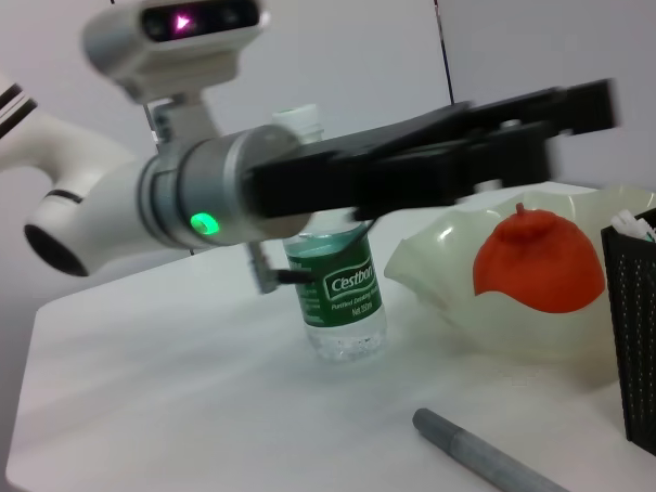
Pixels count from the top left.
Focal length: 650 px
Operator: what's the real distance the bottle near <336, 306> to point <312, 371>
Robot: approx. 5.1 cm
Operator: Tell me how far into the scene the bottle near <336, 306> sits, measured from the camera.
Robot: approx. 45.0 cm
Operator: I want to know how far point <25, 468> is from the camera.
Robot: approx. 42.8 cm
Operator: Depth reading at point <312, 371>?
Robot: approx. 46.2 cm
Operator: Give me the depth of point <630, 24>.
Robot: approx. 60.3 cm
